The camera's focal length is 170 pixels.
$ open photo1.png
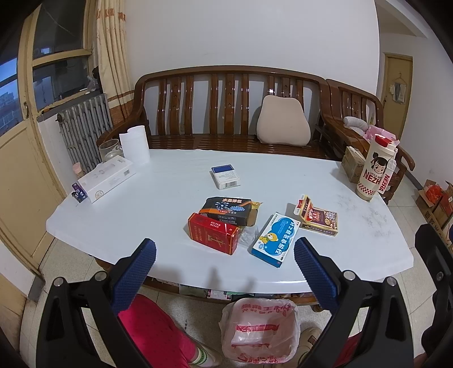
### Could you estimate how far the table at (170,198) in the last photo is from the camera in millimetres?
431

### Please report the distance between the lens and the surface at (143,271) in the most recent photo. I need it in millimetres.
87

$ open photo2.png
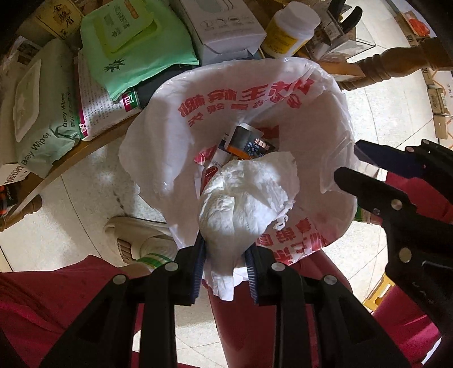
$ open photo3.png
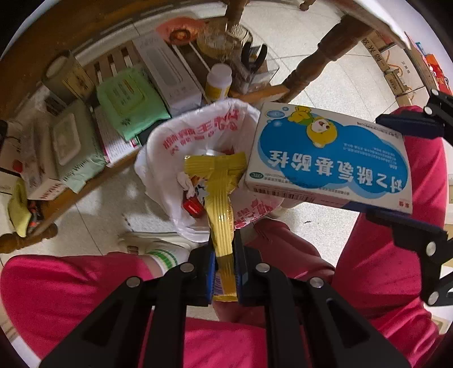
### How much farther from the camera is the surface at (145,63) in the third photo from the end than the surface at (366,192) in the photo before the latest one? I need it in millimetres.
1072

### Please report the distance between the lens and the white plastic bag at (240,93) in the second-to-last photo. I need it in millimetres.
183

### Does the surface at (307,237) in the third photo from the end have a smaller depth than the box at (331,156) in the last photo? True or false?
False.

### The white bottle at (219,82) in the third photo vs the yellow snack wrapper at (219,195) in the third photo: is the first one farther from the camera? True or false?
True.

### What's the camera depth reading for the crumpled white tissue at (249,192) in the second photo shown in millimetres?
110

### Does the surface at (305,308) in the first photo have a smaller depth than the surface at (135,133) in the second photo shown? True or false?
False.

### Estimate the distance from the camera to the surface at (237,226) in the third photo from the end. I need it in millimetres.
313

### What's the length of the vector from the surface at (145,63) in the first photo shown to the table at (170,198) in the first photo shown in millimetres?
1501

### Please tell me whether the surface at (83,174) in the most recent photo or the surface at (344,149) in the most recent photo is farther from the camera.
surface at (83,174) in the most recent photo

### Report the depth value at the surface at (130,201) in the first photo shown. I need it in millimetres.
418

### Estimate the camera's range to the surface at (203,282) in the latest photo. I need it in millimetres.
71

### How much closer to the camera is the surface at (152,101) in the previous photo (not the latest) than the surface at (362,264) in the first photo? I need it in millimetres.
128

